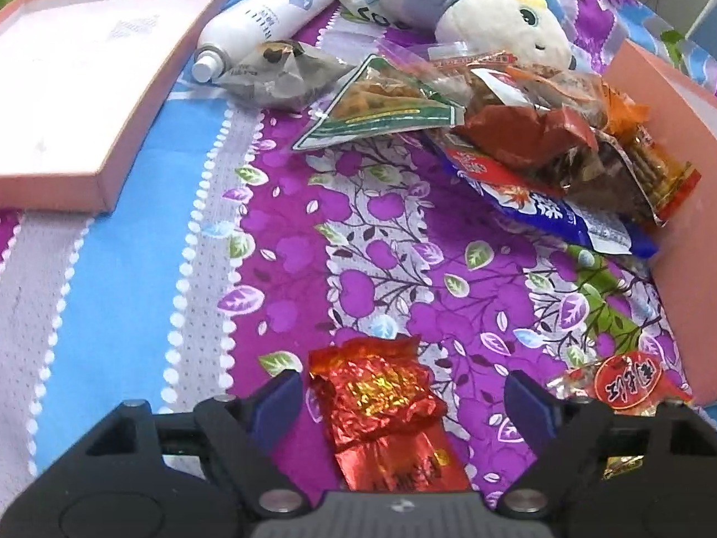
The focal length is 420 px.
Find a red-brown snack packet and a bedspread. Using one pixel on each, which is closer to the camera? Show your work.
Red-brown snack packet: pixel (382, 412), depth: about 14.5 cm
Bedspread: pixel (240, 254), depth: about 20.2 cm
Compare the depths: 14.5 < 20.2
Closer: red-brown snack packet
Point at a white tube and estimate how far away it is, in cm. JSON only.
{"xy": [280, 9], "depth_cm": 28.3}
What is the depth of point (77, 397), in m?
0.134
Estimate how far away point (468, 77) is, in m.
0.314
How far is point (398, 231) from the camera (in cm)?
24.5
